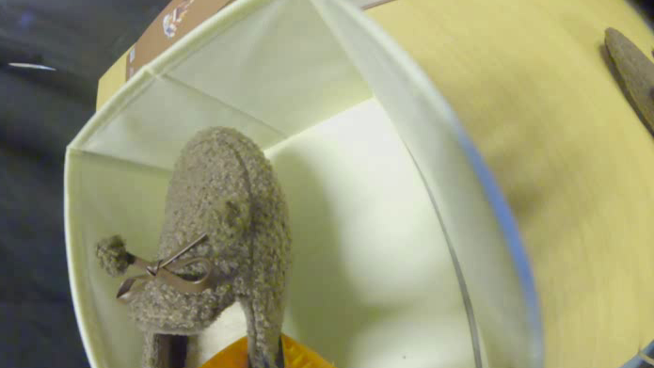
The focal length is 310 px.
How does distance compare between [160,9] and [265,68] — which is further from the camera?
[160,9]

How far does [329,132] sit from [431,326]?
0.199 m

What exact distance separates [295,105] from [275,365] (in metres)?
0.202

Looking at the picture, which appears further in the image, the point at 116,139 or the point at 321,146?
the point at 321,146

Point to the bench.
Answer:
[564, 181]

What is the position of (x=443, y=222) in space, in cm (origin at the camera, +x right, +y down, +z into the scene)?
(8.5, 2.9, 21.0)

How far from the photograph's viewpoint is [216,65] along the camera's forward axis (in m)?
0.160

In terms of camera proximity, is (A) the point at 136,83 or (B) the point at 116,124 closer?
(A) the point at 136,83

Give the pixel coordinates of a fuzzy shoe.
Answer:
(215, 247)

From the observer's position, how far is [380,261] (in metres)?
0.228

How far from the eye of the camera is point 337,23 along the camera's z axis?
0.141 meters

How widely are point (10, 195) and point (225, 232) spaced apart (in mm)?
575

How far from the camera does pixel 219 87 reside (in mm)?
180

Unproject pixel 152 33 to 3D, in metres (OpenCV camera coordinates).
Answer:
(-0.265, -0.299, 0.393)

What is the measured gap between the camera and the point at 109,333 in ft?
0.398

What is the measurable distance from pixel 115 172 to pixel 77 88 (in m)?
0.684

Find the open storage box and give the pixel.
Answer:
(488,247)

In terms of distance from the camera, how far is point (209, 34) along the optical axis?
13.3 centimetres

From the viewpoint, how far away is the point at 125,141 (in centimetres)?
19.0

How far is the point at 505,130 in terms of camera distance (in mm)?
225
